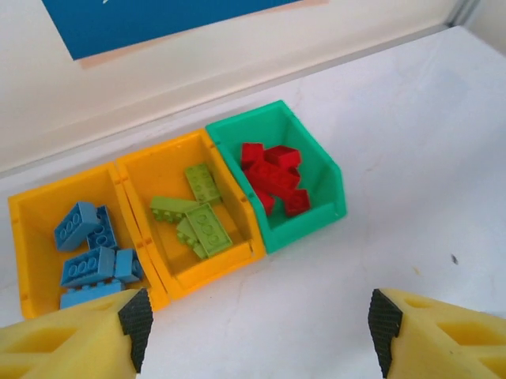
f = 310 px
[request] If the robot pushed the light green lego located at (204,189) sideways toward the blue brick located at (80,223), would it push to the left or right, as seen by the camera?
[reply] Left.
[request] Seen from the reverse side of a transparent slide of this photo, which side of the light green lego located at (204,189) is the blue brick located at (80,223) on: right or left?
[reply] Right.
